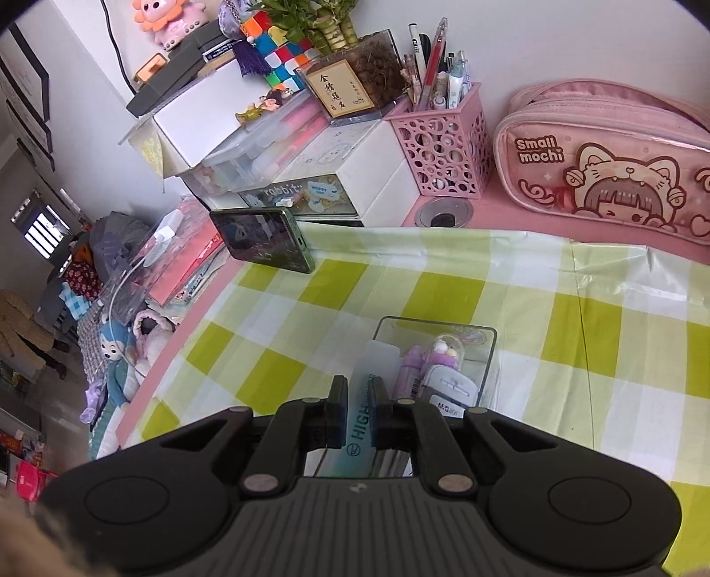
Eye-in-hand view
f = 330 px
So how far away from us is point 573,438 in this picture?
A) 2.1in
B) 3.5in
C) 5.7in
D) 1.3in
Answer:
C
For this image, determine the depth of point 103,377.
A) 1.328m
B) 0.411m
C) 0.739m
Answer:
C
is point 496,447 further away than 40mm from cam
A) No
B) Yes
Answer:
B
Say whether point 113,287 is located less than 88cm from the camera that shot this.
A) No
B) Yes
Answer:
B
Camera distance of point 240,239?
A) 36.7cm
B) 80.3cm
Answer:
A
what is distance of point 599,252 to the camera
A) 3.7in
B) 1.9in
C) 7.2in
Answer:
C
